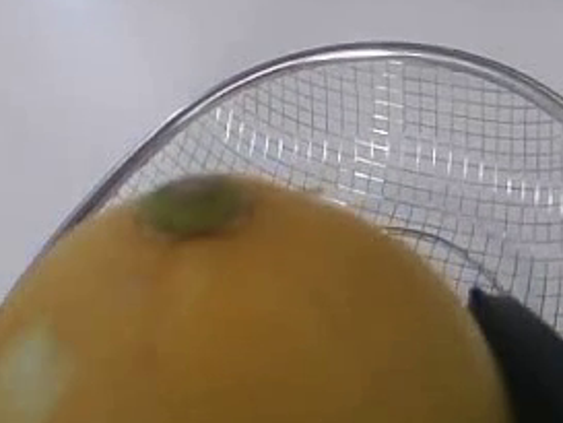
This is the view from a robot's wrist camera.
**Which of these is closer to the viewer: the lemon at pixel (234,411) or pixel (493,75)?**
the lemon at pixel (234,411)

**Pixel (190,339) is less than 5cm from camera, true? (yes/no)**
no

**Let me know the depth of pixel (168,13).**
around 50.7cm

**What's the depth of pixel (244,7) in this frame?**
around 49.5cm

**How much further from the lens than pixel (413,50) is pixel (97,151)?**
around 9.6cm

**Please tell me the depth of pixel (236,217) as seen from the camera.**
around 9.5cm

